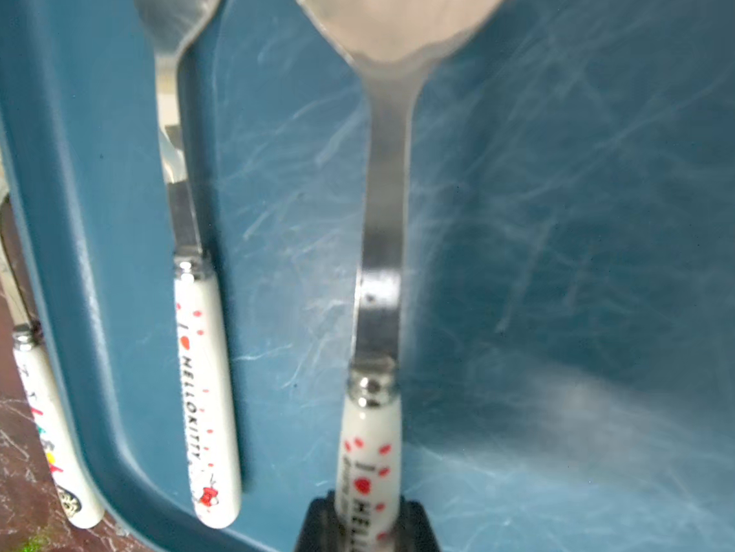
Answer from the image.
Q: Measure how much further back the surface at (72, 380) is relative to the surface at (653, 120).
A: 0.070 m
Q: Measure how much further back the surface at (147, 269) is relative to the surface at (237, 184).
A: 0.022 m
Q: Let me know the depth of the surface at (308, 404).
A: 0.116 m
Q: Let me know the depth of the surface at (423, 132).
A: 0.080 m
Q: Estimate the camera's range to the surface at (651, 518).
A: 0.096 m
